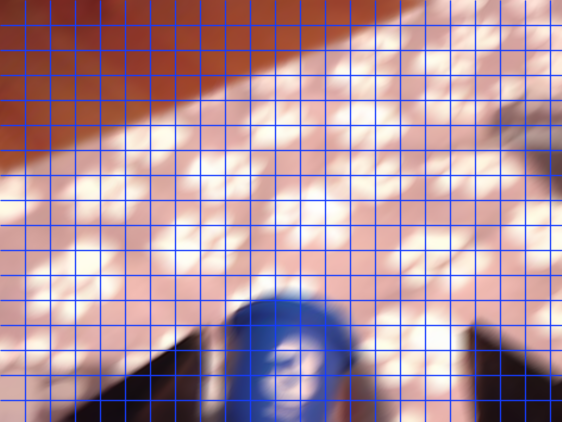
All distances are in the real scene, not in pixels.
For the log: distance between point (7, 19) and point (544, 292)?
It's about 32.8 cm.
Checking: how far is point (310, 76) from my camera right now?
Approximately 32.7 cm.
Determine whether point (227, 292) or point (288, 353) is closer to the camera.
That's point (288, 353).
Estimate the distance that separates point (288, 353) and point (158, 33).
~25.7 cm
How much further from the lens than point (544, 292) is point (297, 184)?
Close to 4.3 cm.
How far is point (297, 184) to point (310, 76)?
Approximately 9.1 cm.
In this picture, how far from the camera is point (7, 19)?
Looks like 38.2 cm.
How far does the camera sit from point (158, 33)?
Close to 37.0 cm.
